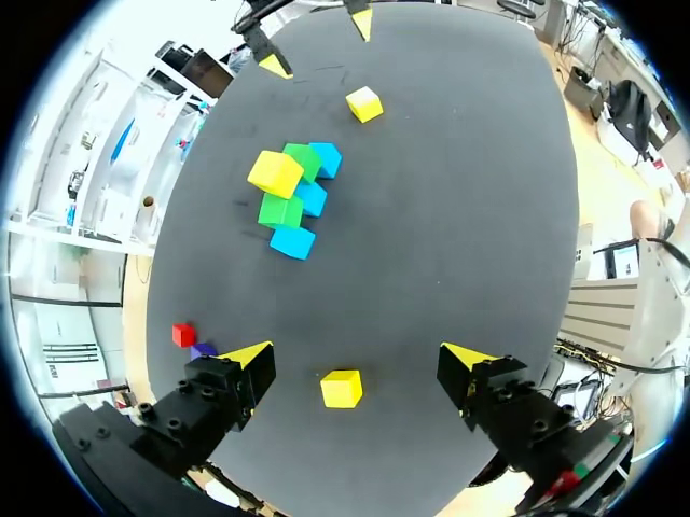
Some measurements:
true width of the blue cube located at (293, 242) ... 26 mm
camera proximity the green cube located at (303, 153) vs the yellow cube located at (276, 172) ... The yellow cube
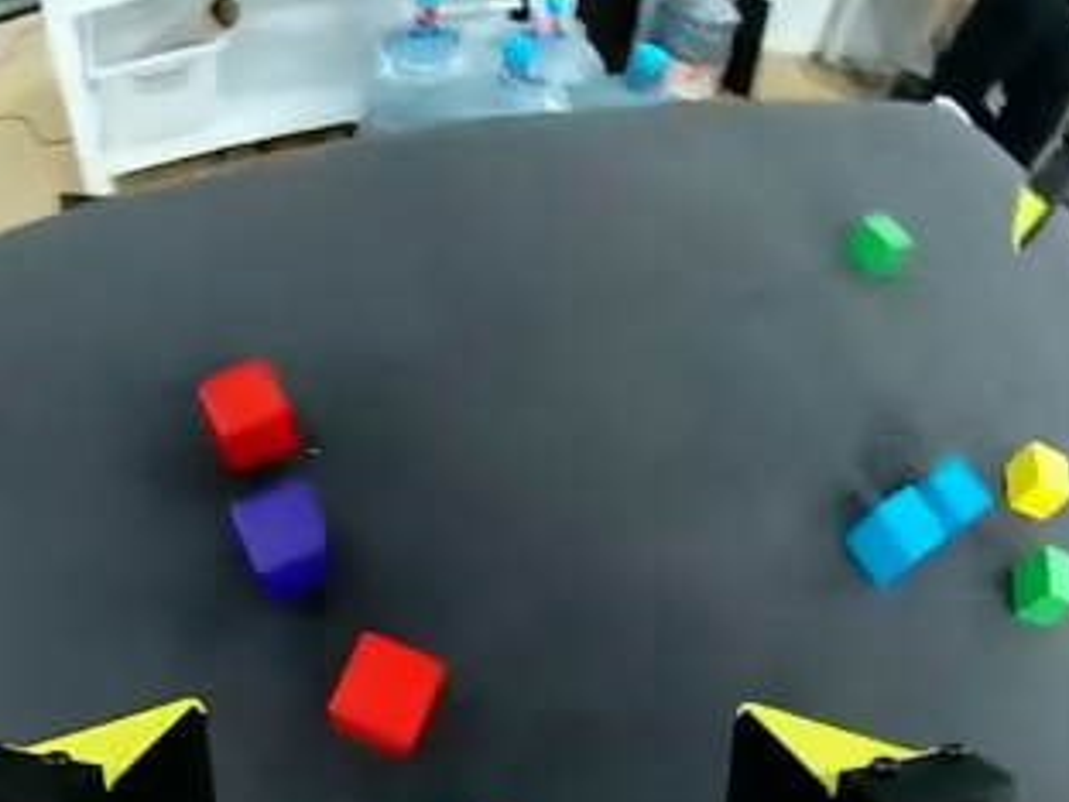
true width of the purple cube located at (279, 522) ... 30 mm
